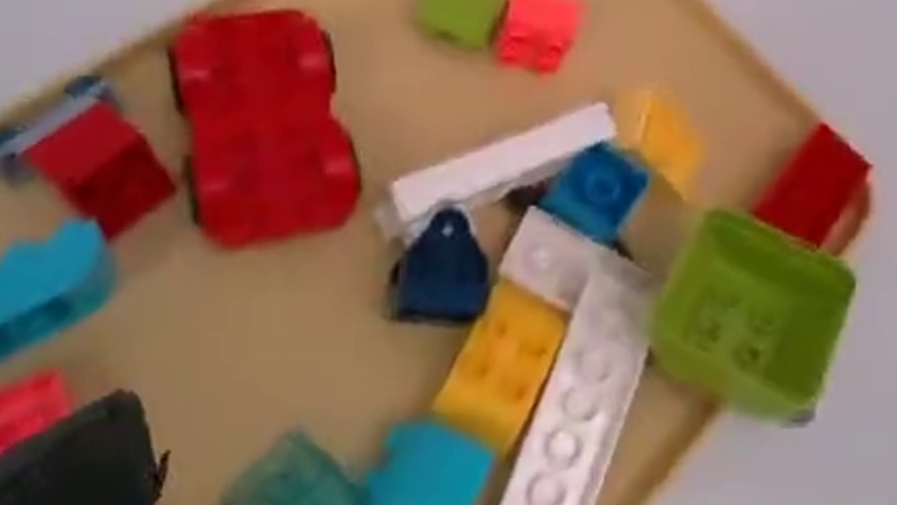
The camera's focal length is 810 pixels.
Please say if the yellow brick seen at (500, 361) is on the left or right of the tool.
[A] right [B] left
B
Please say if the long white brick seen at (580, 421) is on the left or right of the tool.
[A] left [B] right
B
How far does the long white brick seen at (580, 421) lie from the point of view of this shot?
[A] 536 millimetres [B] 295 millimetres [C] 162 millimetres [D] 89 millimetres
B
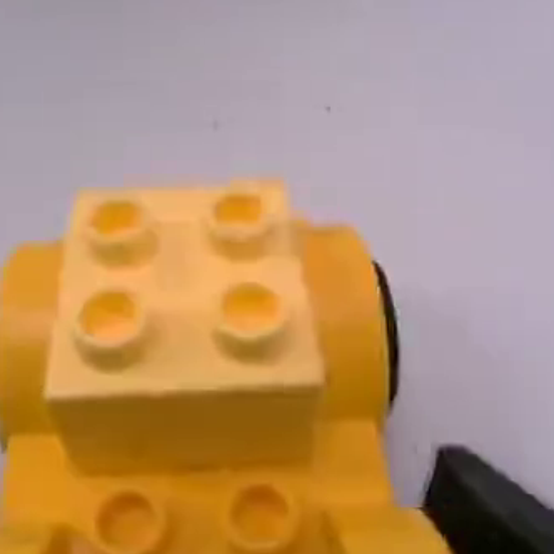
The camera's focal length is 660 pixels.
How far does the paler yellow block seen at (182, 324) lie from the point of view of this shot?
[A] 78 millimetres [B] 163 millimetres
A
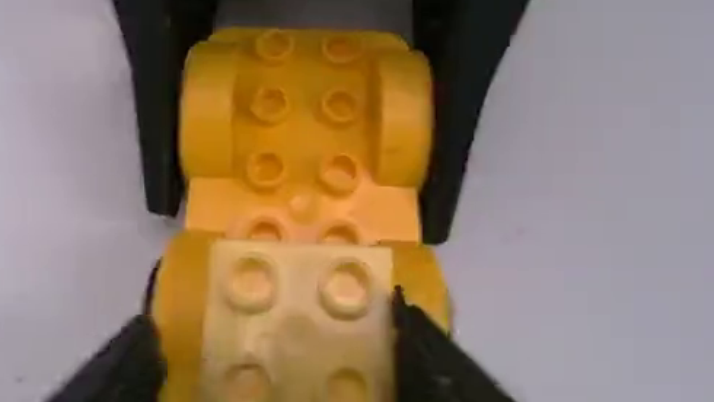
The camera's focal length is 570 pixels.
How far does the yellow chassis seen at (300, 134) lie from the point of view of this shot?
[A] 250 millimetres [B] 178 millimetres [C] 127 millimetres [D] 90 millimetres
C
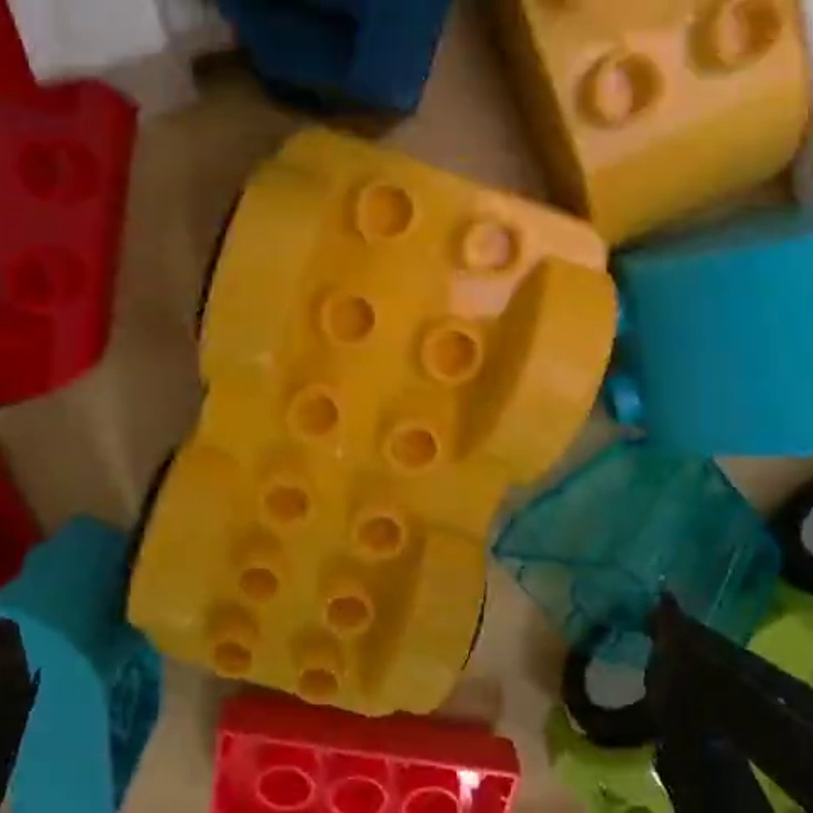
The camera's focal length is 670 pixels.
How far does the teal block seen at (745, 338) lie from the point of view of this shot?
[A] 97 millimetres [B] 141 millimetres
A
